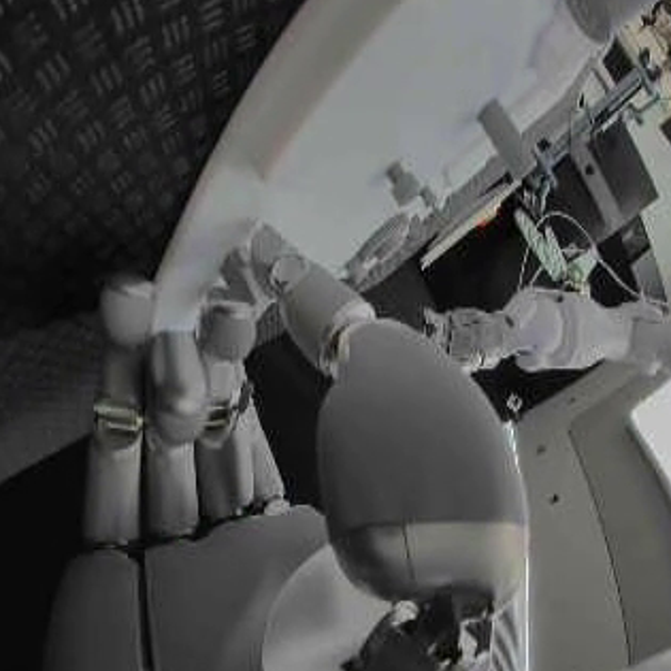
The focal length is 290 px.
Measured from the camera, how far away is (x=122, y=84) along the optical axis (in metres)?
0.040

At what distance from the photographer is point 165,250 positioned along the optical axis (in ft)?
0.318

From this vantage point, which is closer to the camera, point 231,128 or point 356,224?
point 231,128

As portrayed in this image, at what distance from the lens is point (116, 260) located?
0.261 ft

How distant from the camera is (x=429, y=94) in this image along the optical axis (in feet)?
0.293

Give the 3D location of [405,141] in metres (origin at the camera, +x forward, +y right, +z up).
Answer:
(0.114, 0.032, 0.067)

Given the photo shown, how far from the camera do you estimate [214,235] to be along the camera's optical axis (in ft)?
0.337

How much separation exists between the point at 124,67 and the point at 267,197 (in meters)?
0.069

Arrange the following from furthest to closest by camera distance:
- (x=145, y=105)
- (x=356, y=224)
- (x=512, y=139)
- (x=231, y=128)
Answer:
1. (x=356, y=224)
2. (x=512, y=139)
3. (x=231, y=128)
4. (x=145, y=105)

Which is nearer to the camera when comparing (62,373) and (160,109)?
(160,109)

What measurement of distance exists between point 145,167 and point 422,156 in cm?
13.6

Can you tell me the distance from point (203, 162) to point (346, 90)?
0.048 meters

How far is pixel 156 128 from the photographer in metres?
0.056

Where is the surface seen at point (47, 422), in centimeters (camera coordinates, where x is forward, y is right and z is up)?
(11.1, -17.1, -4.2)

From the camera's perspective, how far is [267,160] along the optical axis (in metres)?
0.072

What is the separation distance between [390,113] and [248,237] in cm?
7.3

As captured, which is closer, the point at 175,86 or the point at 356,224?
the point at 175,86

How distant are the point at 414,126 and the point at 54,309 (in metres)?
0.150

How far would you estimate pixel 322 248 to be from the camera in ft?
0.672

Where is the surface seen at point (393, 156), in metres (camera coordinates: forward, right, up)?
(0.118, 0.027, 0.063)

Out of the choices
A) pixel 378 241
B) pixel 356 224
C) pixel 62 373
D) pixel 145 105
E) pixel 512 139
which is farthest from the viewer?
pixel 378 241

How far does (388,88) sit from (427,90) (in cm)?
2.4

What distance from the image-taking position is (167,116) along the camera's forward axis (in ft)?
0.183
